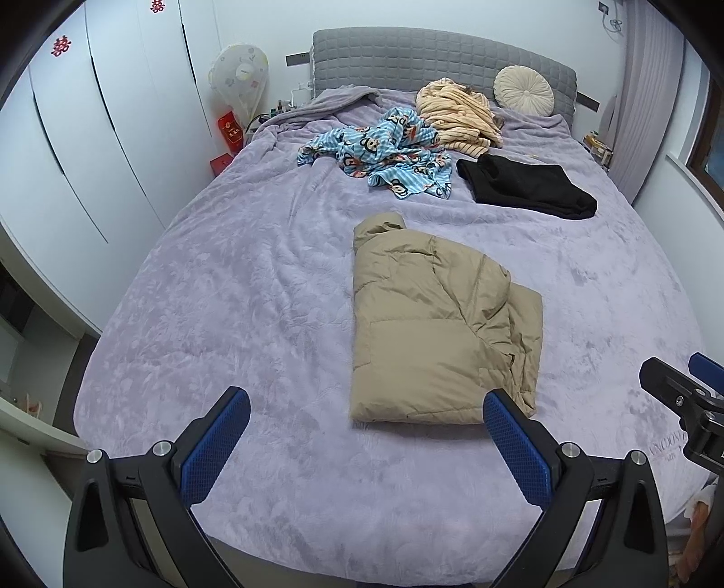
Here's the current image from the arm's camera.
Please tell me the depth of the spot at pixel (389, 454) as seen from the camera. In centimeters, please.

Roughly 35.4 centimeters from the viewpoint.

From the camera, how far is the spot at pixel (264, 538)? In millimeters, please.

262 millimeters.

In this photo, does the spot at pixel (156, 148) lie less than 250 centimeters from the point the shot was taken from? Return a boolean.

true

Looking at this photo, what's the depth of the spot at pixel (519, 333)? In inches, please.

I'd say 14.8 inches.

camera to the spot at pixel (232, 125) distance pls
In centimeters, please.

Close to 160.4 centimeters.

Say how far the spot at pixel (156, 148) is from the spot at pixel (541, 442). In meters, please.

They're about 1.939 meters apart.

